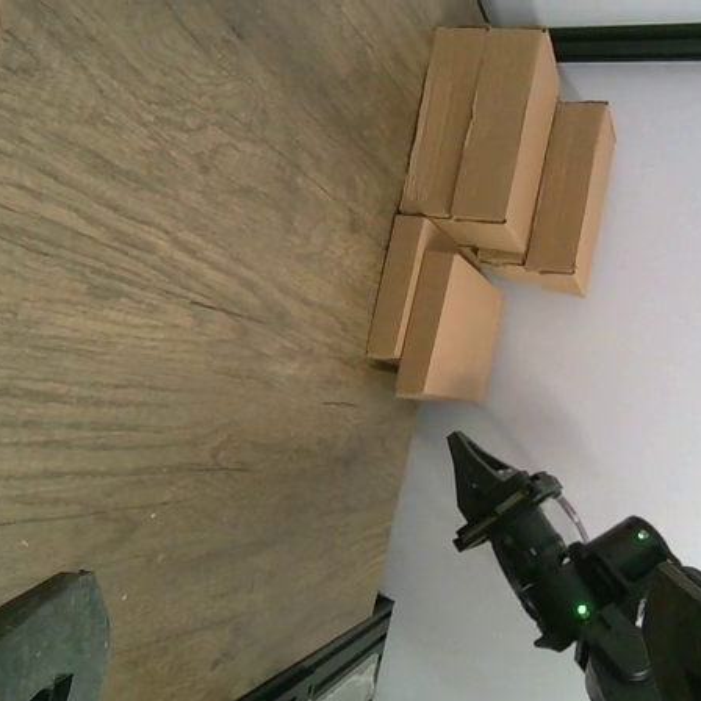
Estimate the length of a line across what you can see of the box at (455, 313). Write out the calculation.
Actual span ≈ 13.6 cm
Opposite edges: (440, 397), (465, 259)
Span in pixels = sqrt((465 - 440)^2 + (397 - 259)^2) = 140 px
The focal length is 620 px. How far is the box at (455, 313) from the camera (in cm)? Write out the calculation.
Distance = focal length * actual span / span in pixels = 620 * 13.6 / 140 = 60.2 cm
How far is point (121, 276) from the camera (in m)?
0.31
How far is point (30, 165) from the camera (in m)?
0.26
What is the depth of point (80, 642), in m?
0.09
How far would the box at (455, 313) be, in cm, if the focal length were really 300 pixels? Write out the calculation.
Distance = focal length * actual span / span in pixels = 300 * 13.6 / 140 = 29.1 cm
